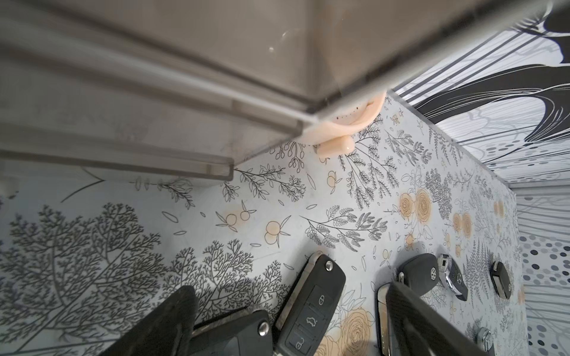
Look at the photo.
Taking min over x of the image's centre point and the car key at [418, 270], which would be picked, the centre or the object?
=> The centre
Measuring x from the photo's centre, increasing to the right, is the car key at [418, 270]'s horizontal error negative or positive?
=> Positive
Sorting items by how far they are from the camera, closest first, does the car key at [418, 270] come after the fob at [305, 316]?
=> Yes
Which of the car key at [418, 270] or the fob could the wrist camera touch with a longer straight move?
=> The car key
